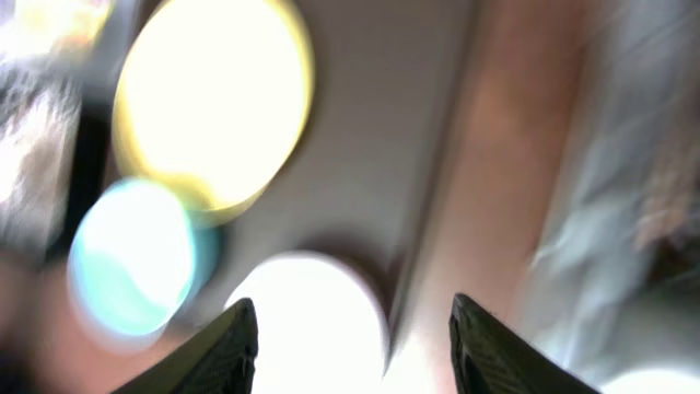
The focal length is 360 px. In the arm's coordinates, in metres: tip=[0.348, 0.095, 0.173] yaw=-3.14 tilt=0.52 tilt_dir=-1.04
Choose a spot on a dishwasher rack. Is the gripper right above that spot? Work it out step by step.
Dishwasher rack: pixel (634, 165)
Where the gripper would land: (415, 246)
Error right in the picture ≈ 0.136 m
Error up in the picture ≈ 0.057 m
Picture right, in the arm's axes = (cos(yaw), sin(yaw)) = (cos(-3.14), sin(-3.14)) = (-1.000, -0.002)
Picture up, in the arm's axes = (-sin(yaw), cos(yaw)) = (0.002, -1.000)
Move = error right × picture right + error up × picture up = 0.136 × (-1.000, -0.002) + 0.057 × (0.002, -1.000) = (-0.136, -0.057) m
Target = tip + move = (0.348, 0.095) + (-0.136, -0.057) = (0.212, 0.038) m
Length of the move = √((-0.136)² + (-0.057)²) = 0.147 m
Lined up (within 0.02 m)? 0.147 ≥ 0.02, so no
